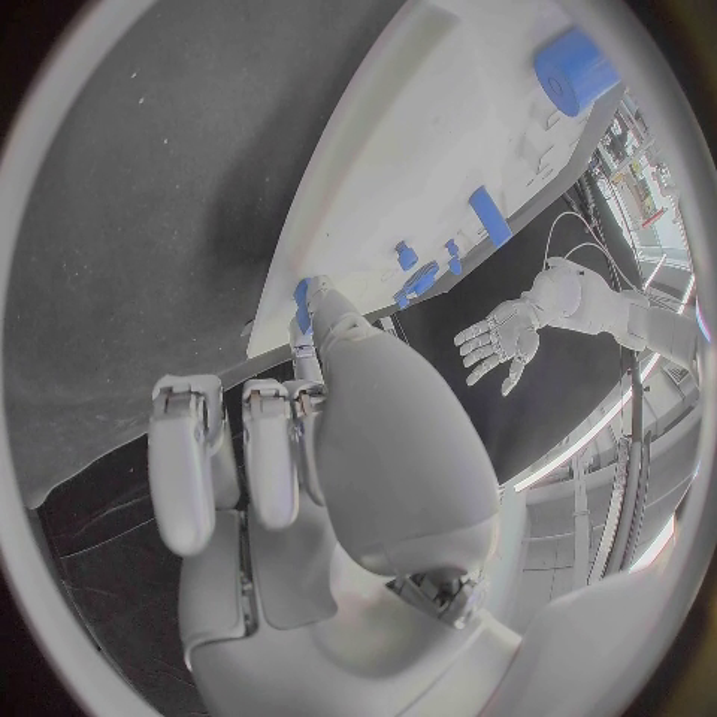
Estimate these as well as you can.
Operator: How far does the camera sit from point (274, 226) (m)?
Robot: That's 0.090 metres.
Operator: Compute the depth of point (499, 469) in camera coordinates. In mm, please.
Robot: 959 millimetres or so.
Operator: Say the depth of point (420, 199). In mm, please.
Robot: 98 millimetres from the camera.
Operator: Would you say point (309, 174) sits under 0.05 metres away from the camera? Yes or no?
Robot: No
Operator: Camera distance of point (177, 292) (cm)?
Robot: Somewhere near 7.9 centimetres.
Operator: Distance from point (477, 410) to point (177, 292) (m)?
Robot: About 1.250 metres.
